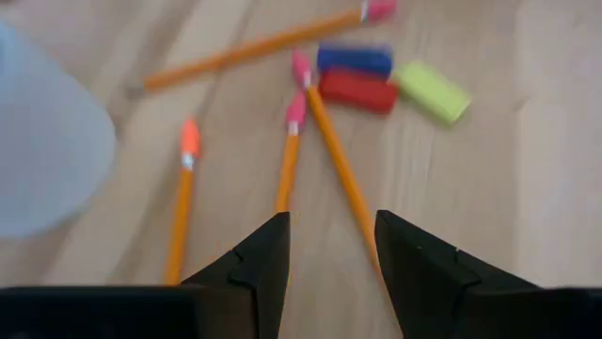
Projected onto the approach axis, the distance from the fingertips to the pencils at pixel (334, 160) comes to three inches.
